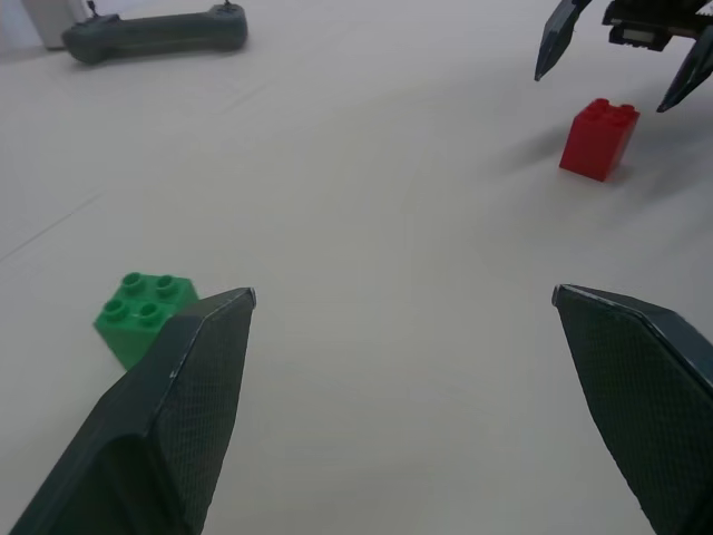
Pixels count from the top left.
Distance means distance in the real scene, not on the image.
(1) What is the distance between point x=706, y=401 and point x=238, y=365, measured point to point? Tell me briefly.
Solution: Point x=706, y=401 and point x=238, y=365 are 0.077 meters apart.
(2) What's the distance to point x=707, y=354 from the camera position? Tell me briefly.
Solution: In camera coordinates, point x=707, y=354 has a depth of 0.065 meters.
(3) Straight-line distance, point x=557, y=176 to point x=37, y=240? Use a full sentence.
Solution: The actual distance between point x=557, y=176 and point x=37, y=240 is close to 0.341 meters.
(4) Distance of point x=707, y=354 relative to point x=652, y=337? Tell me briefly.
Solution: As the crow flies, point x=652, y=337 to point x=707, y=354 is 0.007 meters.
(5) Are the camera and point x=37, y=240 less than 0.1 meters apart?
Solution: Nope
